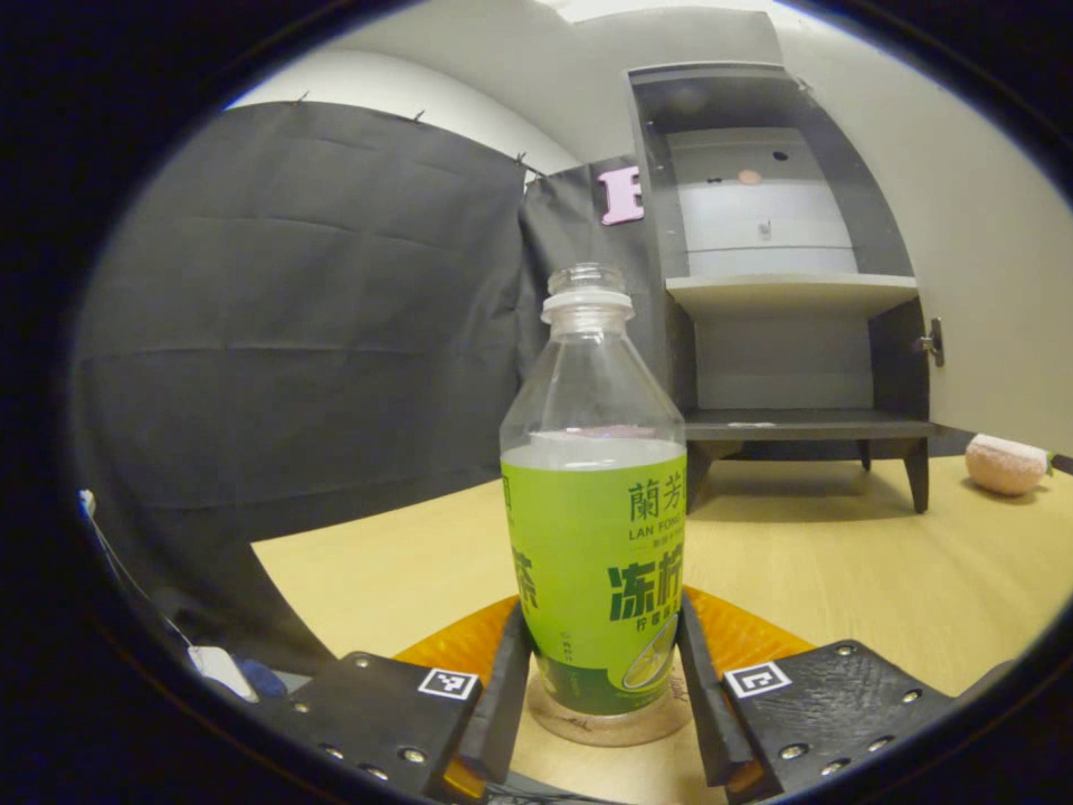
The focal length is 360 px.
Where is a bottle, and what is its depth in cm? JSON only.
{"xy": [590, 432], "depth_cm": 8.9}
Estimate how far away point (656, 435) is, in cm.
9.2
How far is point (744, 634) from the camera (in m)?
0.08
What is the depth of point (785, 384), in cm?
38.5
